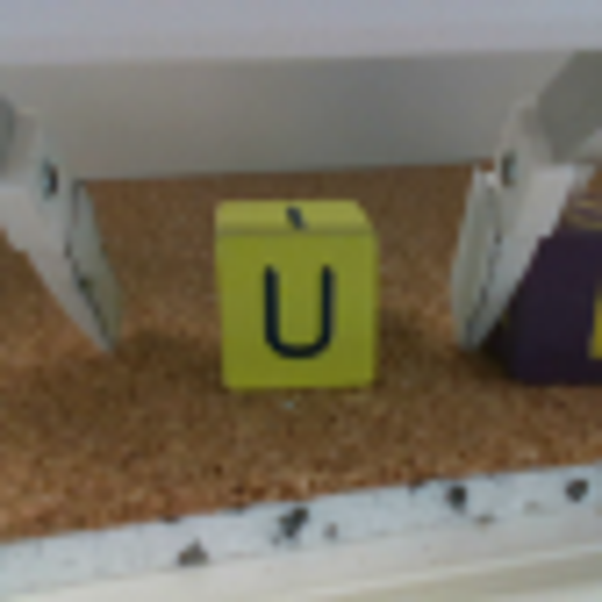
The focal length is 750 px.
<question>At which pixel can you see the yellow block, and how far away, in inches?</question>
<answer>(297, 290), 6.1in</answer>
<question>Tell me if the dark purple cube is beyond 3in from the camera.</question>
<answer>Yep.</answer>
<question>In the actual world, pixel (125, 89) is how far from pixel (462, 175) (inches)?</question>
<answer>7.0in.</answer>
